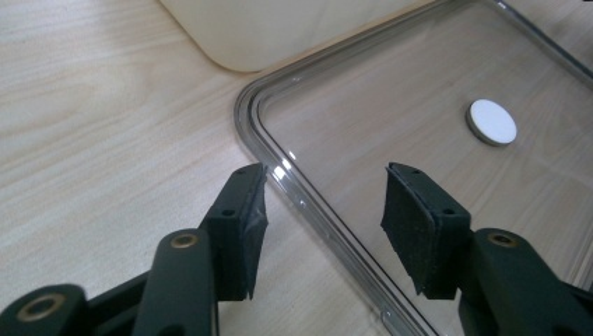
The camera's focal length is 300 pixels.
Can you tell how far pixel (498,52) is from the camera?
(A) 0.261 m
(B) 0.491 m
A
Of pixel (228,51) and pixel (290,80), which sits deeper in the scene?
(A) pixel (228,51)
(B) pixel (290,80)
B
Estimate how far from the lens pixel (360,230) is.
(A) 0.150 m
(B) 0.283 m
A
